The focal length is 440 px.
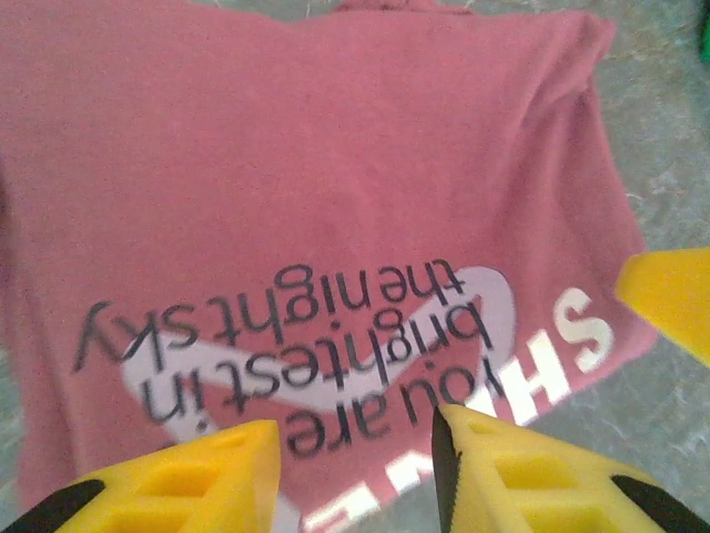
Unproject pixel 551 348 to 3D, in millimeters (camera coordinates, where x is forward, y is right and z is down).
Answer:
(175, 81, 32)

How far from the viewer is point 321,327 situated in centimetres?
15.7

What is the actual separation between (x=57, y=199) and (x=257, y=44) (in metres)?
0.095

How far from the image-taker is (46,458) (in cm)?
14.3

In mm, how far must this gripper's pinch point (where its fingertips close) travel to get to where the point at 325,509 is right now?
67

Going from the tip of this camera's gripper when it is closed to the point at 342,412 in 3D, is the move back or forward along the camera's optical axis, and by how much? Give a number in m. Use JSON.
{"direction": "forward", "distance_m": 0.055}

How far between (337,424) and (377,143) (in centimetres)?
11.1

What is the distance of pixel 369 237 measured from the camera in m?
0.173

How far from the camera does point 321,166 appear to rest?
0.172 metres

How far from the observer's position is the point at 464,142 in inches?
7.69

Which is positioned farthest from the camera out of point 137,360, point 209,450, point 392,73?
point 392,73

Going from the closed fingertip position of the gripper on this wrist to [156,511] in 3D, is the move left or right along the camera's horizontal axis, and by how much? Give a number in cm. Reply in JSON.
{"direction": "left", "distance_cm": 2.7}

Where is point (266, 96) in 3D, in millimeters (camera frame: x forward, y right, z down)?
(170, -32, -67)

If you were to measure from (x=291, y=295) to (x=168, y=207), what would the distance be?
0.179ft

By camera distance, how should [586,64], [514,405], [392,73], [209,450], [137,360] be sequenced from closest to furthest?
[209,450] < [137,360] < [514,405] < [392,73] < [586,64]

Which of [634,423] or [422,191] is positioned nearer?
[422,191]

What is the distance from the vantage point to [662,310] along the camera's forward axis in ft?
0.377

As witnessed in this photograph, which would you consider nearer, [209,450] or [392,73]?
[209,450]

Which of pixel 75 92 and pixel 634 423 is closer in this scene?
pixel 75 92

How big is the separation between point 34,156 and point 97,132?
0.022 meters

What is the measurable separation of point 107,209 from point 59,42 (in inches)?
2.50

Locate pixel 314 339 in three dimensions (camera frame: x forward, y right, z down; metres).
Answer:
(0.155, -0.012, 0.025)

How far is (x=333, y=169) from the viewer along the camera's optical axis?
0.174 meters

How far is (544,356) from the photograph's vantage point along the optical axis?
17.2 cm

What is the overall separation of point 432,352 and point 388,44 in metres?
0.130

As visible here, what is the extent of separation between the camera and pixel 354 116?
17.9 cm

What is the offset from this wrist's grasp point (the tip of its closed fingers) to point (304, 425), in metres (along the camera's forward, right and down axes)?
(0.052, -0.016, 0.018)
